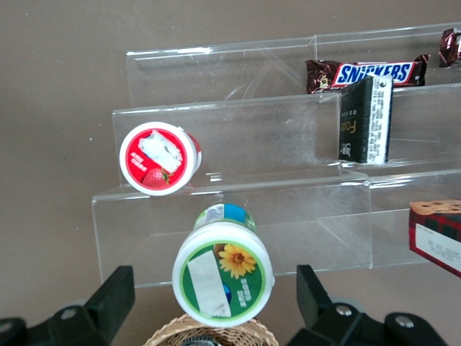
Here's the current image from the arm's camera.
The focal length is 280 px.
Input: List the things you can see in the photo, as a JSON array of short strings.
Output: ["clear tiered display shelf", "Snickers bar", "dark brown wrapper at right edge", "black box with white text", "tub with red lid", "tub with green flower lid", "red and black box with cookie picture", "woven basket", "black gripper fingers"]
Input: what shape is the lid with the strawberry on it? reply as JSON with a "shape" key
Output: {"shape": "round"}
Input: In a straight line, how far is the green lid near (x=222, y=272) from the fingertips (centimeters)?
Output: around 1.0 centimeters
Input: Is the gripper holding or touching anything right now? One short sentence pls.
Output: The gripper is open and doesn't appear to be holding anything.
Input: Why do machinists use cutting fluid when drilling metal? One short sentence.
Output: It cools and lubricates the cut, so the drill bit lasts longer.
